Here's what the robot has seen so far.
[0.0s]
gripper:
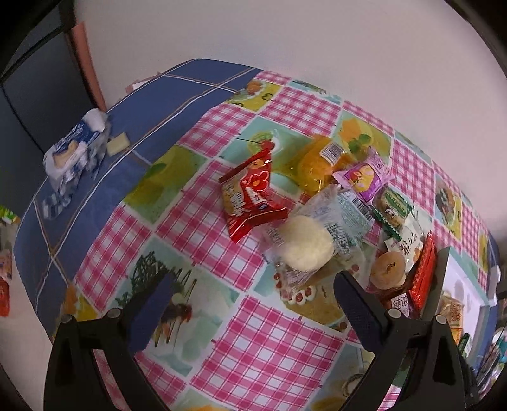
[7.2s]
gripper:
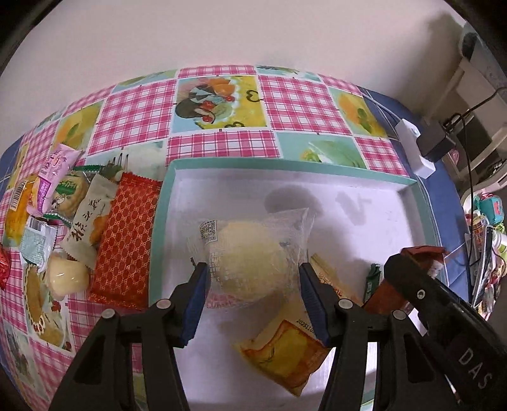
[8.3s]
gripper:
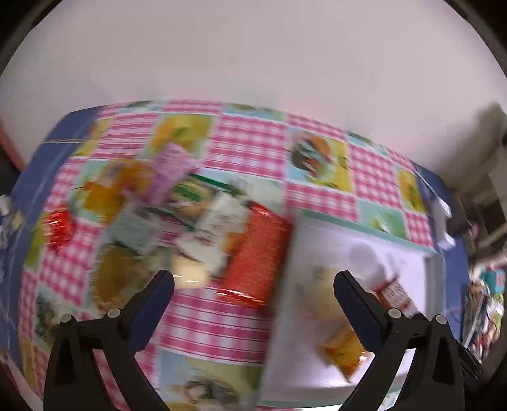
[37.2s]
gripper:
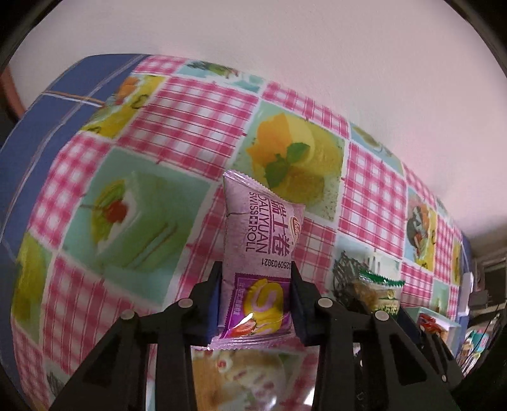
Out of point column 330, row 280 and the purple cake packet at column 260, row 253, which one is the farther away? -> point column 330, row 280
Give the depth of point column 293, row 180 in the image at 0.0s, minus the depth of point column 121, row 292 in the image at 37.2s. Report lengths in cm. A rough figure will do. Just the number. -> 12
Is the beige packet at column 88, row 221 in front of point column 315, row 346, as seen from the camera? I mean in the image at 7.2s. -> no
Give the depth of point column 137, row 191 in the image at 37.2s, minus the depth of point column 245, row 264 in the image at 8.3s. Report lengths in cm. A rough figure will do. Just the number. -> -5
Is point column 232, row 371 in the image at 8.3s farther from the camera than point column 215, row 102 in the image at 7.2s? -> no
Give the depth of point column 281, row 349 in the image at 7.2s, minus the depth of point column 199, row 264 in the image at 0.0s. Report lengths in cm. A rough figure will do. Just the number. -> -8
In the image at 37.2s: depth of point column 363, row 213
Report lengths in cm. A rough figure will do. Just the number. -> 19
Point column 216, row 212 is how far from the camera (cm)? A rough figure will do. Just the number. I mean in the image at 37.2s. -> 16
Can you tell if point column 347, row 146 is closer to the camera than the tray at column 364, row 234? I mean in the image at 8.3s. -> no
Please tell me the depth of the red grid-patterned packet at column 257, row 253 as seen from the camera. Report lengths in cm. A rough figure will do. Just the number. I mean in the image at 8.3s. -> 20
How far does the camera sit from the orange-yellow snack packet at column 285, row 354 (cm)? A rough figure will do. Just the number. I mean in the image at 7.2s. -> 10
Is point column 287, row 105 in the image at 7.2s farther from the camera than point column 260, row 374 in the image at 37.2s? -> yes
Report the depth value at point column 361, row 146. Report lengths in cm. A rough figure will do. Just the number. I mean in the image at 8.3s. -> 33
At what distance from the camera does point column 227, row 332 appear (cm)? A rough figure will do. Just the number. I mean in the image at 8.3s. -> 18
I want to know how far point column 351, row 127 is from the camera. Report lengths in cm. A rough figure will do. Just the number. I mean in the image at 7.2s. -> 24
